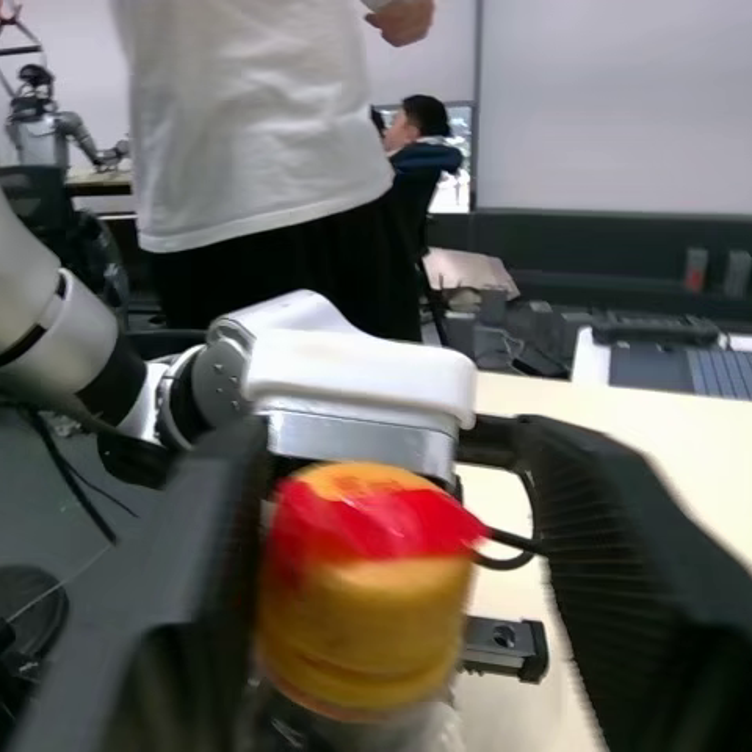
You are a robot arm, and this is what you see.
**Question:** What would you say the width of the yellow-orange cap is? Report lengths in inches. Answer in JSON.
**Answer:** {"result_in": 1.1}

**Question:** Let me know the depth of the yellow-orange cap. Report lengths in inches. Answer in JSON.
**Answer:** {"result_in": 2.9}

